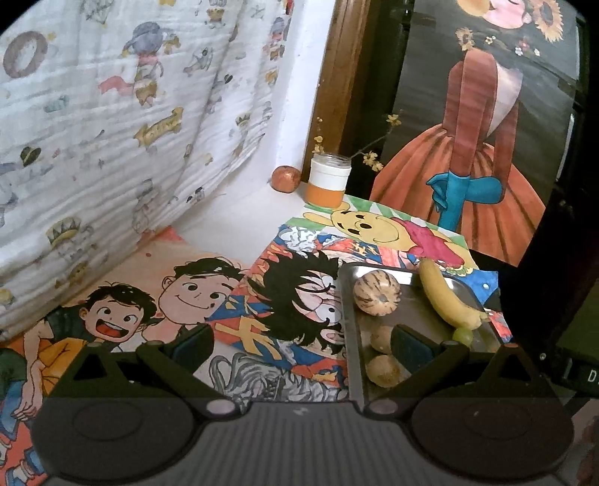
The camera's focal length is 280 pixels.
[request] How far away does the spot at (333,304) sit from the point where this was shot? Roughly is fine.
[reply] About 308 mm
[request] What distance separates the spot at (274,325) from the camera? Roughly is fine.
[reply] About 261 mm
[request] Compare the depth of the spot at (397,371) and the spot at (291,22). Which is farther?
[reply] The spot at (291,22)
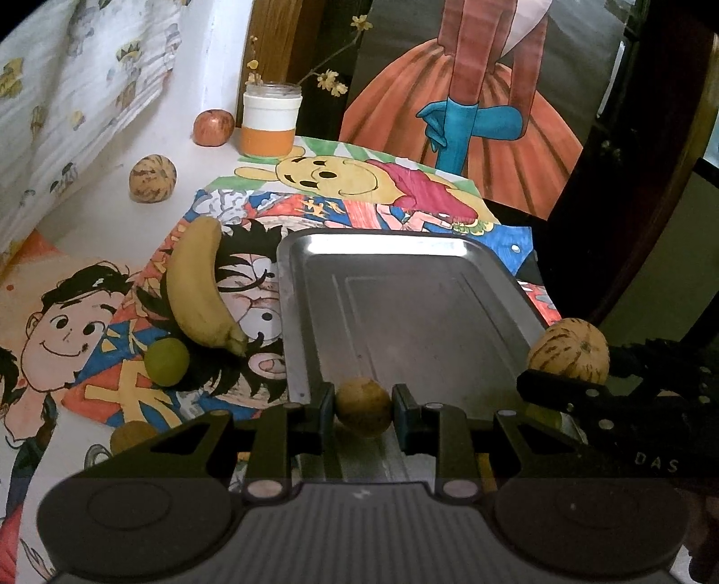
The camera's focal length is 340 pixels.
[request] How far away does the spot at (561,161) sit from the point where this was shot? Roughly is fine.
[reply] About 682 mm
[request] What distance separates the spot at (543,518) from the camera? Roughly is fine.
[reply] About 44 mm
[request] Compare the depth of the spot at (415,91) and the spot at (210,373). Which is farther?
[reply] The spot at (415,91)
